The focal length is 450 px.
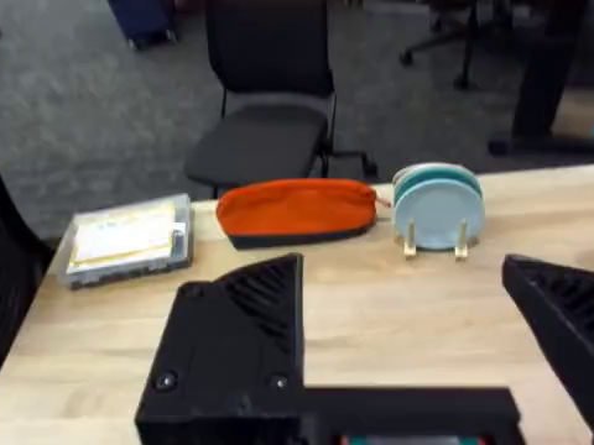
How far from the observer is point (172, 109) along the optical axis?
270.1 cm

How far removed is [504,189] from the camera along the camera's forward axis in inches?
27.04

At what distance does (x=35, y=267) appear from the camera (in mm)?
967

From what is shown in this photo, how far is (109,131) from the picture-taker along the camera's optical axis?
104.66 inches

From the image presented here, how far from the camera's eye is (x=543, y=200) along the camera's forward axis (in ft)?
2.165

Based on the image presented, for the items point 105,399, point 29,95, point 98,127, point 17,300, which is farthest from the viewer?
point 29,95

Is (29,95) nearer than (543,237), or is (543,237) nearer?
(543,237)

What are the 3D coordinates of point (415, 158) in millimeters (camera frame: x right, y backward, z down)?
(534, -2040, -287)

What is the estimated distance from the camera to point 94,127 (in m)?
2.704

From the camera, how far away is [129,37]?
323.3cm

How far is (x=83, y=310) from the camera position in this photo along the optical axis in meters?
0.674

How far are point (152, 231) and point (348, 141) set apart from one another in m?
1.617

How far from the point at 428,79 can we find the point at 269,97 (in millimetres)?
1093

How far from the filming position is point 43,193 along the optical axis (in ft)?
7.778

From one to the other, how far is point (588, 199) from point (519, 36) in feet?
7.653

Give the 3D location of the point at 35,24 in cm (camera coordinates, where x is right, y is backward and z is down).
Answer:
(-225.4, -395.8, -171.2)

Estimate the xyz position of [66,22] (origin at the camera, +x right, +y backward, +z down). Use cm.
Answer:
(-194.2, -386.7, -168.4)

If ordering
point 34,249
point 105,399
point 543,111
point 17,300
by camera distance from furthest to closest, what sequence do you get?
point 543,111, point 34,249, point 17,300, point 105,399

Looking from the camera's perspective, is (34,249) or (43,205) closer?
(34,249)

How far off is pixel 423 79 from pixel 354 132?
0.553 m

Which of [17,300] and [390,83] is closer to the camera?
[17,300]

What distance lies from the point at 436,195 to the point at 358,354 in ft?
0.726

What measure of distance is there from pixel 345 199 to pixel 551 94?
1435 mm
